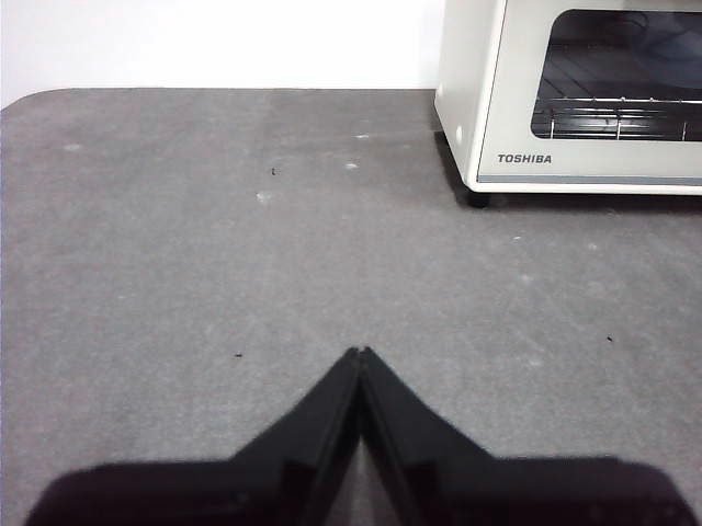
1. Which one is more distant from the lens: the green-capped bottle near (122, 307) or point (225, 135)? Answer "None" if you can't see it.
None
